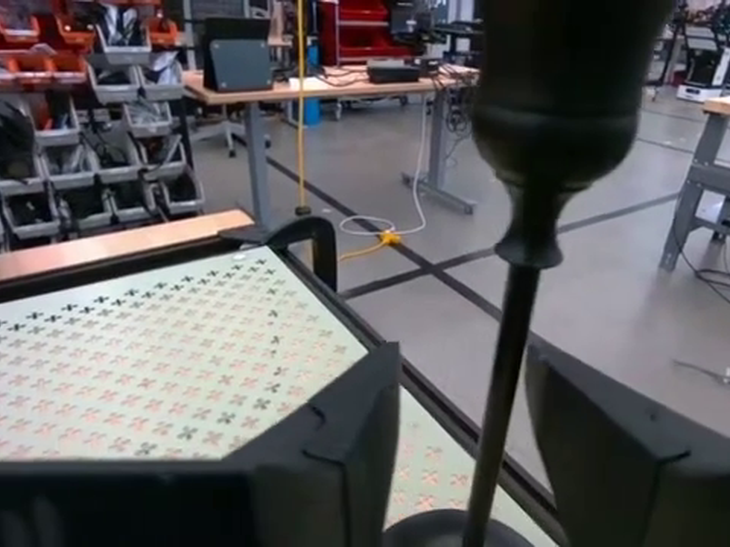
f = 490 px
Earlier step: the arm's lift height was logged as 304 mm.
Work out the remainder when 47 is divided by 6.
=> The remainder is 5.
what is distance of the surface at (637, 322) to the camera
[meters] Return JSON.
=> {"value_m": 1.98}
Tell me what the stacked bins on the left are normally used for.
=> Storing and sorting small parts
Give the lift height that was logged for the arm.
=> 304 mm
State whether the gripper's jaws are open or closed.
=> The gripper's jaws are open.
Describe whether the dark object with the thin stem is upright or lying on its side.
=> It is standing upright.
